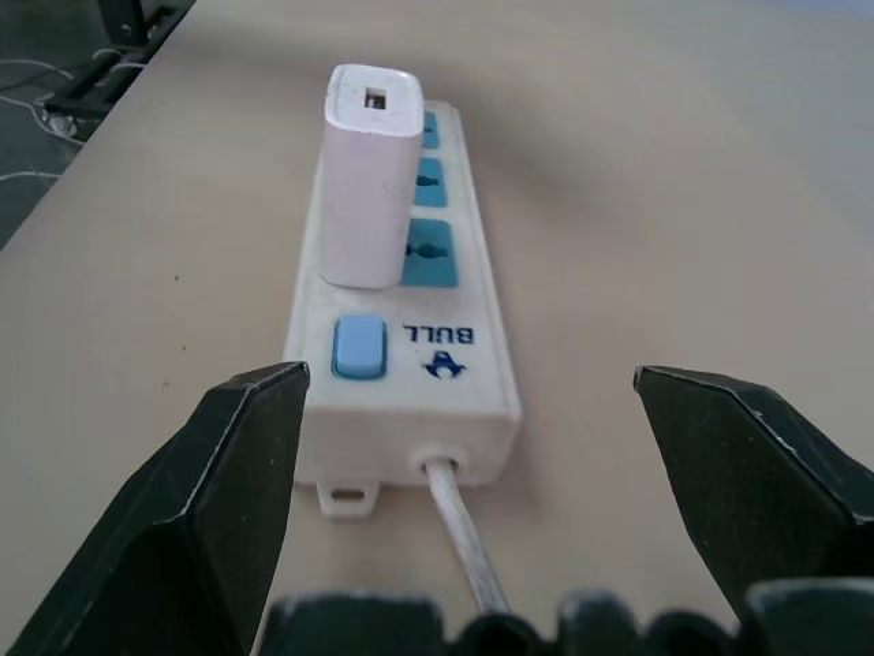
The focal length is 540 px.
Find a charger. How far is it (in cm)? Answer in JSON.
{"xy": [368, 176], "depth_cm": 12.7}
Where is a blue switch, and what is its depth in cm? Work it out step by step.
Position in the image: (358, 347)
Edge pixels: (333, 347), (387, 347)
Span in pixels = 387 - 333 = 54 px
Physical span: about 1.3 cm
Depth = focal length * physical span / span in pixels = 540 * 1.3 / 54 = 13.0 cm
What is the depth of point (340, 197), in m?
0.130
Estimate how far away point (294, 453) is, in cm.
9.1
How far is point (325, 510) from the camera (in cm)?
14.4
